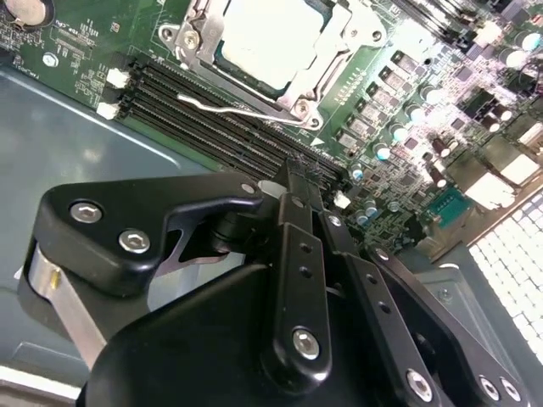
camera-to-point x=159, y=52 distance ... 18.2 centimeters.
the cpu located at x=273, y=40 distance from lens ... 16.9 centimeters.
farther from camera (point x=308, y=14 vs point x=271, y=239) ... Point x=308, y=14.
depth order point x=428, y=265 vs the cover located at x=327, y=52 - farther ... Point x=428, y=265.
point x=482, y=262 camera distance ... 19.3 centimeters.
